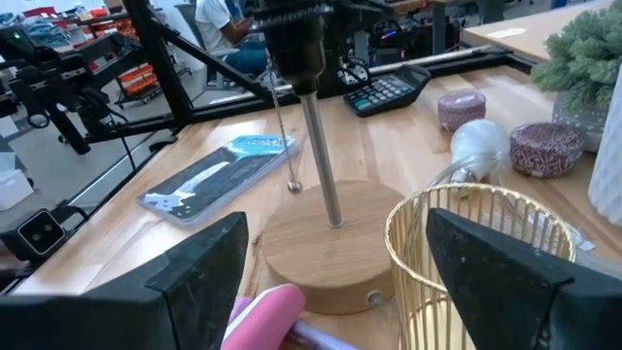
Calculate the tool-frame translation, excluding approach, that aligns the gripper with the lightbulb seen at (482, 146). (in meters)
The sideways and vertical offset from the gripper's axis to the lightbulb seen at (482, 146) is 0.161 meters to the right and 0.029 meters down.
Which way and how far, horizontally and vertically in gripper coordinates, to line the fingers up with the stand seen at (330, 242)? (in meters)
To center the stand seen at (330, 242) on the tool axis, the gripper moves 0.006 meters to the right and 0.089 meters down.
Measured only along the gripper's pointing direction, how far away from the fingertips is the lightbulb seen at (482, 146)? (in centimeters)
That'd be 20.8 centimeters.
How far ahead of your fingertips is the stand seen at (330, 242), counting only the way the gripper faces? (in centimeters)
12.9 centimeters from the fingertips.
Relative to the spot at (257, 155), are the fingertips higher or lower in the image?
In the image, the fingertips appear lower than the spot at (257, 155).
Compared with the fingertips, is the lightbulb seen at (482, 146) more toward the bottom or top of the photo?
The lightbulb seen at (482, 146) is nearer the top of the photo than the fingertips.
